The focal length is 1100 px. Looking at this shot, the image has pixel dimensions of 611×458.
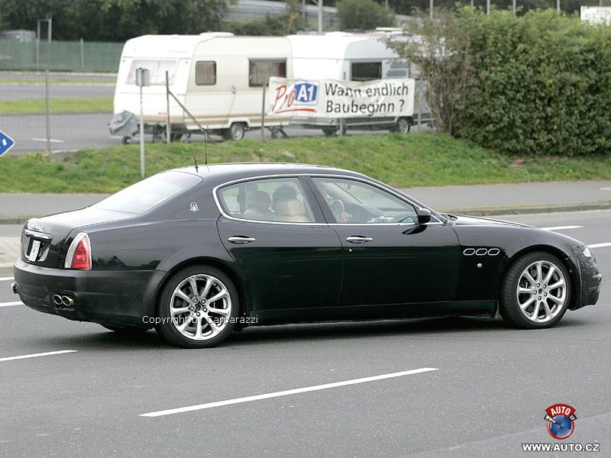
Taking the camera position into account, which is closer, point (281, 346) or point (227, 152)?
point (281, 346)

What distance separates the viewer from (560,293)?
31.5 ft

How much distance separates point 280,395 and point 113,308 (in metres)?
1.78

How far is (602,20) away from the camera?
97.4ft

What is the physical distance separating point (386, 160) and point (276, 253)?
58.2 feet

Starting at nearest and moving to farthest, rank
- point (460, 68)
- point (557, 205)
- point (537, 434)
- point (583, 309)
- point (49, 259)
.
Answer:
point (537, 434)
point (49, 259)
point (583, 309)
point (557, 205)
point (460, 68)

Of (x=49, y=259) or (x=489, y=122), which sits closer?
(x=49, y=259)

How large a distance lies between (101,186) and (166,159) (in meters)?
2.09

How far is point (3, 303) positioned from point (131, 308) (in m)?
3.15

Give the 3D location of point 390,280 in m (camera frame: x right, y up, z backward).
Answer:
(0.69, -0.42, -9.02)

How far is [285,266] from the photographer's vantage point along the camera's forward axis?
872cm

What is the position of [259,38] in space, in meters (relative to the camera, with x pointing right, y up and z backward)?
(-1.29, 5.32, -30.86)

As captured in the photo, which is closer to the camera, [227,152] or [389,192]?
[389,192]

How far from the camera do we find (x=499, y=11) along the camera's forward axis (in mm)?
28328

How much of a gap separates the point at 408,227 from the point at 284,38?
75.5 ft

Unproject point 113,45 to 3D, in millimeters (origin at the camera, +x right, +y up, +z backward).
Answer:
(-11899, 11379, -68438)

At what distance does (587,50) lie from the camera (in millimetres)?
28328

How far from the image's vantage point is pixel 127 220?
8469mm

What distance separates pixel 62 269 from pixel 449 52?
2093cm

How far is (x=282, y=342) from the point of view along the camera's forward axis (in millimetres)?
9023

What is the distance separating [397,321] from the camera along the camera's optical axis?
10.2m

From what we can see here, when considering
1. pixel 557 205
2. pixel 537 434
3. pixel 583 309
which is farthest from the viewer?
pixel 557 205

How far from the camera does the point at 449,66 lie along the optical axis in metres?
27.9
